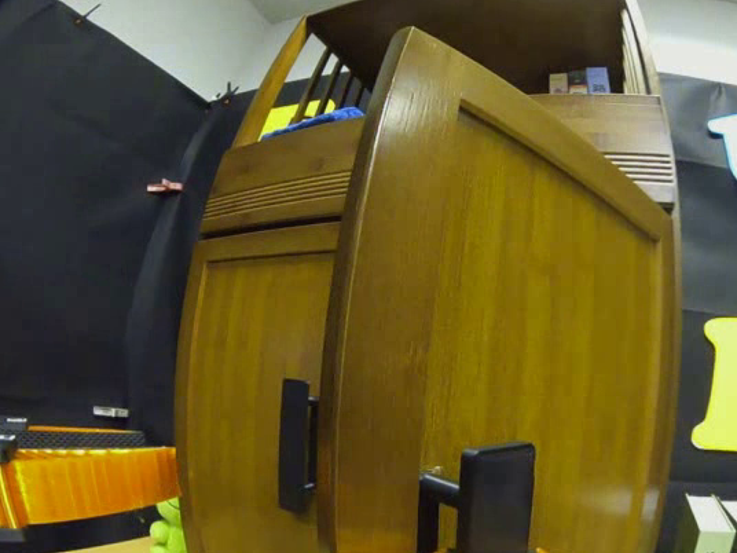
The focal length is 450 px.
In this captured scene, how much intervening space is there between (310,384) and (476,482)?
35.1 centimetres

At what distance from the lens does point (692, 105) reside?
2.700 feet

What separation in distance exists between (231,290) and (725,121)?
44.69 inches

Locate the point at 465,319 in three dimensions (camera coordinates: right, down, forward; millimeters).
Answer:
(35, 18, 155)

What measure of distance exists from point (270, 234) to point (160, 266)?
2.597 feet

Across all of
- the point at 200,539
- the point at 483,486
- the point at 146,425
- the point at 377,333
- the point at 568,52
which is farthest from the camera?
the point at 146,425

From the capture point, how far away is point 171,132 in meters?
1.213

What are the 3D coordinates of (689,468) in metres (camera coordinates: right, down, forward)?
(0.630, 0.425, 0.627)

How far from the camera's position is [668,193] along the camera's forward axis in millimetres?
304

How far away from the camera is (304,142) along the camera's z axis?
53.8cm

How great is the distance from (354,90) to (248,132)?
0.456 m

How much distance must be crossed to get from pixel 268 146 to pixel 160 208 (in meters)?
0.800

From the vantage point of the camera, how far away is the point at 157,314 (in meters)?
1.117

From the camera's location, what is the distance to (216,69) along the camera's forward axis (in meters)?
1.693

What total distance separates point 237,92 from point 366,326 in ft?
4.898

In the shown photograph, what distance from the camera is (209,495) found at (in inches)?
18.54

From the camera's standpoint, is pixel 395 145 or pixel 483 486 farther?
pixel 395 145

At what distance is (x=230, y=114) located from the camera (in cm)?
128.7

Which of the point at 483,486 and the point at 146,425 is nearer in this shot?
the point at 483,486

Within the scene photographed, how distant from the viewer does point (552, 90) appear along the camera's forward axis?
66.4 cm

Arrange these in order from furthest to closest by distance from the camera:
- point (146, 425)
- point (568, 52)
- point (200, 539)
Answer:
point (146, 425) → point (568, 52) → point (200, 539)

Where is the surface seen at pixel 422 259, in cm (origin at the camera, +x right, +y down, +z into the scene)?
(1.8, -0.6, 14.5)
